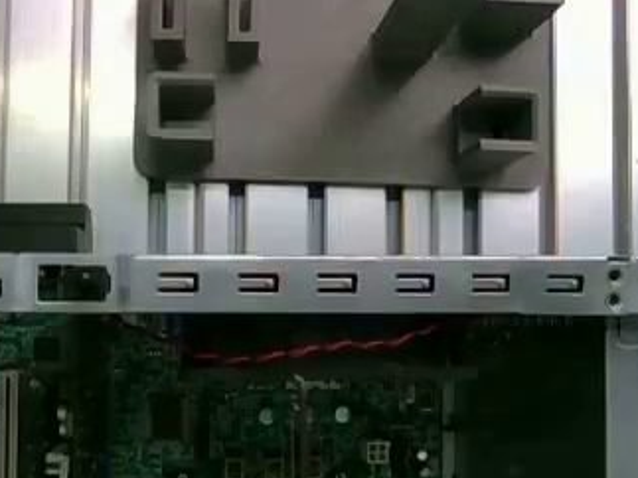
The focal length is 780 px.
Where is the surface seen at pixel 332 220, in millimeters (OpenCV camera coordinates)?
(6, -9, 390)

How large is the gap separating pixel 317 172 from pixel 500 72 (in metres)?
0.110

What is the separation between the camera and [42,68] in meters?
0.386

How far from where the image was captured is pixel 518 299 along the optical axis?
0.235 m

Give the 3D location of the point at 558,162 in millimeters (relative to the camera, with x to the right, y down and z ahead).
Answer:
(121, -38, 413)

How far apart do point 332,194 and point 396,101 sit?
0.056m

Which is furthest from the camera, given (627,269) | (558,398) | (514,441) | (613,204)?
(613,204)

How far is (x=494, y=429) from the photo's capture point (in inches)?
13.58

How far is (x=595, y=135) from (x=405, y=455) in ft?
0.625

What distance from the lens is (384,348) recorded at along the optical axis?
0.374m

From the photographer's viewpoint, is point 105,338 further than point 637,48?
No

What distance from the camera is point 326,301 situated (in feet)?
0.745

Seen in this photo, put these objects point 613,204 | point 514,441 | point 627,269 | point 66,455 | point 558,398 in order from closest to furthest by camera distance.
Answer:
point 627,269 < point 558,398 < point 514,441 < point 66,455 < point 613,204

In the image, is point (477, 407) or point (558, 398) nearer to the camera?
point (558, 398)

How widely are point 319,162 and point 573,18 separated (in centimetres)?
15.7

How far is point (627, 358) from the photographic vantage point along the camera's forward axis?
0.835 feet

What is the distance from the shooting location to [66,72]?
38.7 centimetres

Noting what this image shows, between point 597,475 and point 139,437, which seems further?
point 139,437

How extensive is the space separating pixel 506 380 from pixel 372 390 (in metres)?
0.077

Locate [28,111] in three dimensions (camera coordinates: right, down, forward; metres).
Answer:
(-0.144, -0.063, 0.382)

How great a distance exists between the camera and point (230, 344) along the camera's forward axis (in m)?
0.374

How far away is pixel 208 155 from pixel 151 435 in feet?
0.452

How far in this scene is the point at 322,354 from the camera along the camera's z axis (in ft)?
1.206
